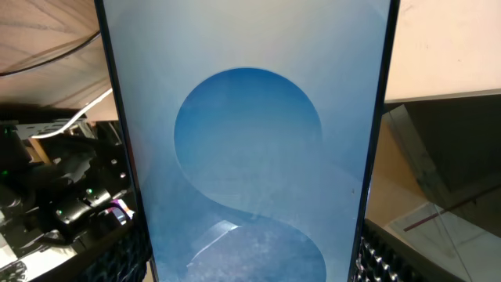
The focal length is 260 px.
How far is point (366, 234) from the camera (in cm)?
8.3
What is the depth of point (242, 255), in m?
0.09
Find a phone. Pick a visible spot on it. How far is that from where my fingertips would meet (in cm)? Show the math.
Where the fingertips would meet: at (249, 231), depth ≈ 9.5 cm
Phone: at (249, 77), depth ≈ 7.0 cm
Forward = object depth − fingertip depth = 7.0 − 9.5 = -2.5 cm
Right of the fingertips ≈ 0.0 cm
Down from the fingertips ≈ -5.1 cm
Straight-line distance = √(forward² + right² + down²) = √((-2.5)² + 0.0² + (-5.1)²) = 5.7 cm
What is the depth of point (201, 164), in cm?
7.9
